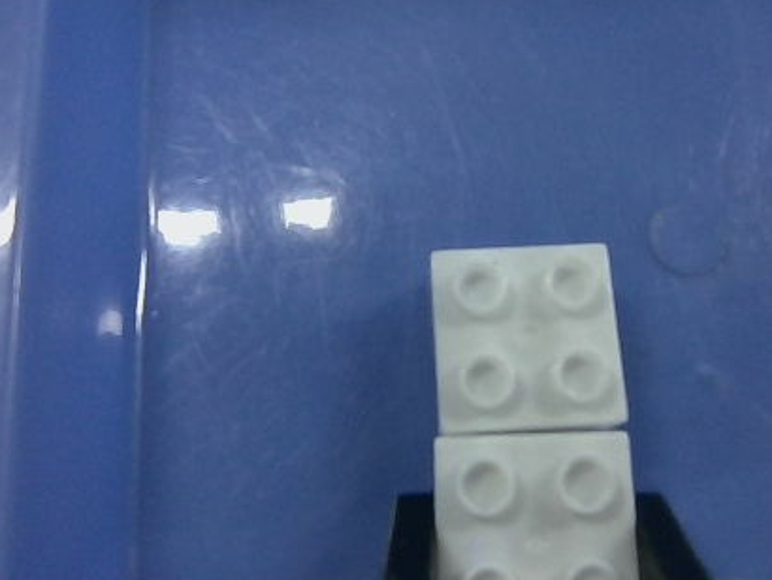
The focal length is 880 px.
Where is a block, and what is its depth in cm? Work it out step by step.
Location: (528, 356)
Endpoints: (524, 246), (533, 431)
Size in pixels = sqrt((533 - 524)^2 + (431 - 246)^2) = 185 px
True size ≈ 3.3 cm
Depth = focal length * true size / size in pixels = 880 * 3.3 / 185 = 15.7 cm
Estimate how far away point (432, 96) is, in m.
0.190
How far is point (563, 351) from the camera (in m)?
0.155
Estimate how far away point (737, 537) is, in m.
0.164
